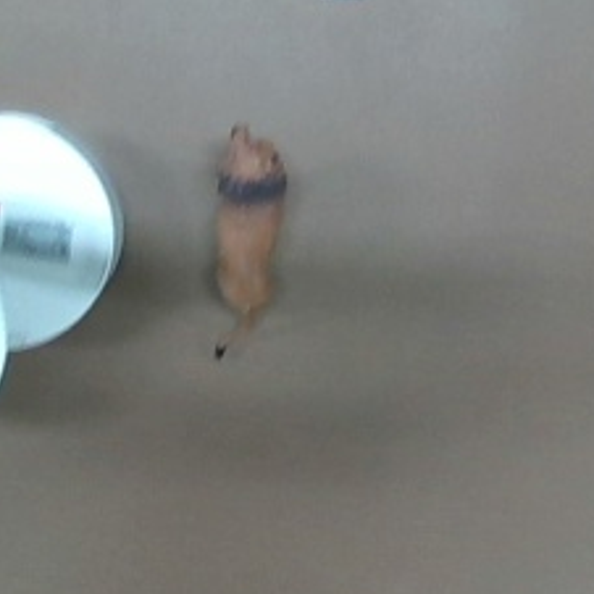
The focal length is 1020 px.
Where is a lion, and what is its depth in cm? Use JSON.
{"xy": [251, 214], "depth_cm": 47.9}
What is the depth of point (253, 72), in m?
0.529
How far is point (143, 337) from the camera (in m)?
0.552
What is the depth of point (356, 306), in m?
0.554
